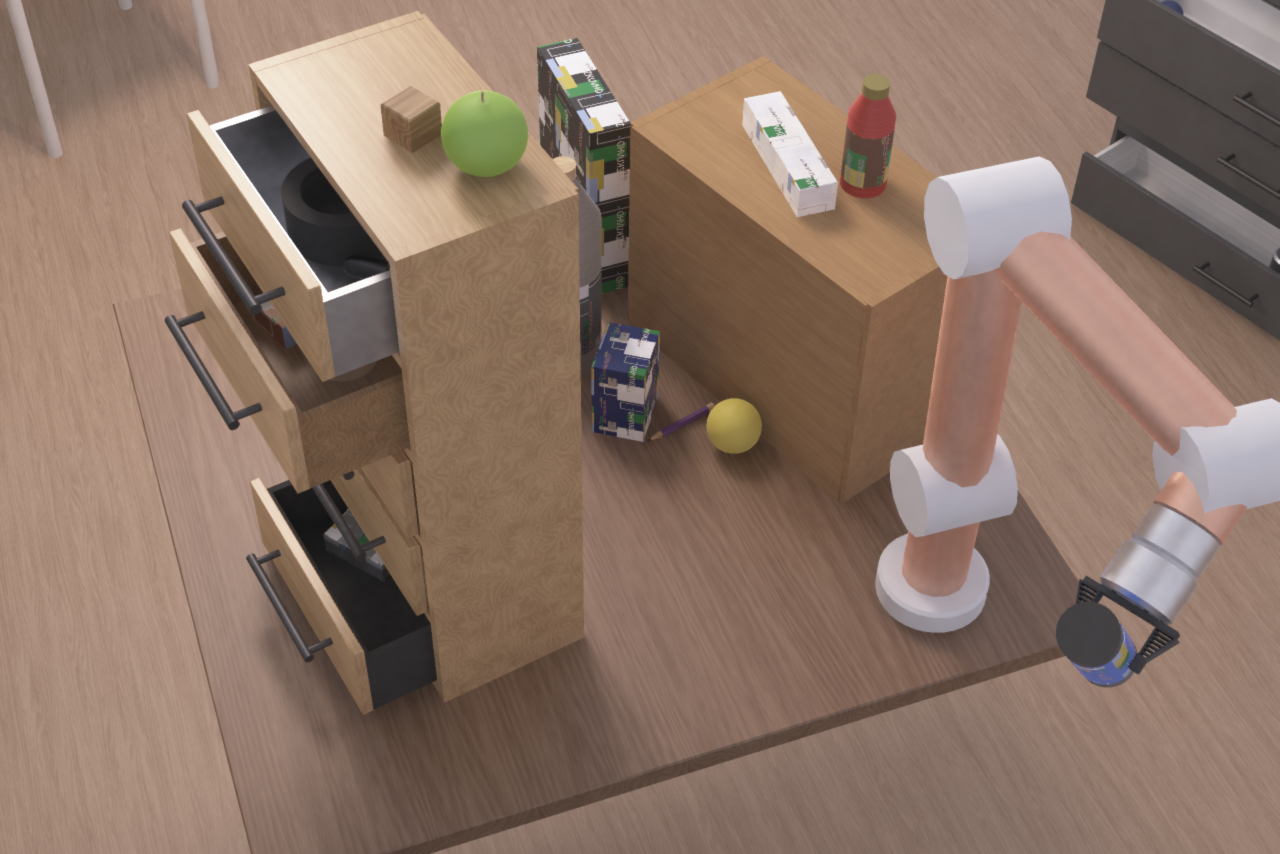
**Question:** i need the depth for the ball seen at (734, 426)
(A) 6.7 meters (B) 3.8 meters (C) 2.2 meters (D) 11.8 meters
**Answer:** C

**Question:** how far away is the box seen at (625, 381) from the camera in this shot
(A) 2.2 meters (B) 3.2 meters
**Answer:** A

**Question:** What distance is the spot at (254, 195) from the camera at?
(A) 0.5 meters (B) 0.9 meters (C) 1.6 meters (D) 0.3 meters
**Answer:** C

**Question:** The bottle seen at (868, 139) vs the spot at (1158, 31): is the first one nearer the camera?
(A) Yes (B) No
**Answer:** A

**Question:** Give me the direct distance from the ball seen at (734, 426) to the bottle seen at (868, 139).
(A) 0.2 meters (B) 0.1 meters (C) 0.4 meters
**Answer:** C

